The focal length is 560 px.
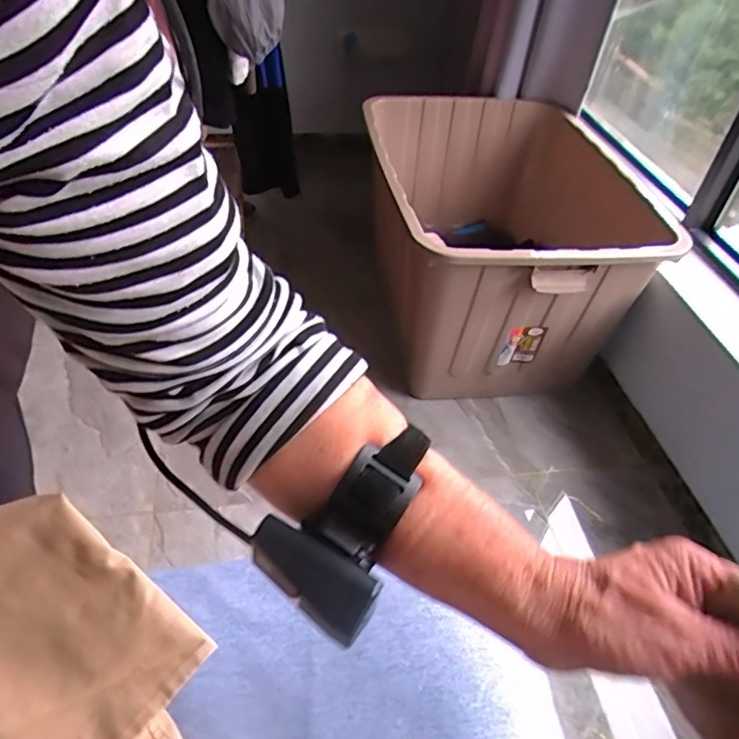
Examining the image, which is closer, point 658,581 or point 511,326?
point 658,581

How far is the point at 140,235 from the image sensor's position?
0.218m

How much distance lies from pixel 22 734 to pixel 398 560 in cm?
31.0

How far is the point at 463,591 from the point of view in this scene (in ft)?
0.904

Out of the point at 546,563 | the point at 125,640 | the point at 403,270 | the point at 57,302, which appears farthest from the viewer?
the point at 403,270

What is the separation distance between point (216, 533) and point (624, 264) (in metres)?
0.897

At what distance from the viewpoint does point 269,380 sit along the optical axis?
0.296 meters

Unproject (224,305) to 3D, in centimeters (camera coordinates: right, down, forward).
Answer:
(-6.8, -3.0, 26.6)

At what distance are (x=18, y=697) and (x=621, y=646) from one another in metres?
0.410

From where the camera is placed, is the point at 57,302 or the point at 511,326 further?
the point at 511,326

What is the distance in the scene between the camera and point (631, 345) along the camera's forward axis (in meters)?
1.245

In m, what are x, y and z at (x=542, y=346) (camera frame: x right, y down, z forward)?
(0.369, -0.048, 1.203)

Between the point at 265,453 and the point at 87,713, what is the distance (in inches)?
10.52

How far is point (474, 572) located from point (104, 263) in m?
0.211

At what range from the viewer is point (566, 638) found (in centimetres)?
25.5

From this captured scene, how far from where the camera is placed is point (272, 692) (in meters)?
0.431

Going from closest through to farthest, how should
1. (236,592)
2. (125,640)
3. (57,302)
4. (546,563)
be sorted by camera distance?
(57,302)
(546,563)
(125,640)
(236,592)

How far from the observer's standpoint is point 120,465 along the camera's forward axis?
1.177 metres

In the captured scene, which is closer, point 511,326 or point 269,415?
point 269,415

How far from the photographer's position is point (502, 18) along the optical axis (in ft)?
4.354

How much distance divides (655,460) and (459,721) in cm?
94.6

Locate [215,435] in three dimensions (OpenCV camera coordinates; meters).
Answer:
(-0.083, 0.036, 0.305)

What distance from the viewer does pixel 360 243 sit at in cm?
173.4
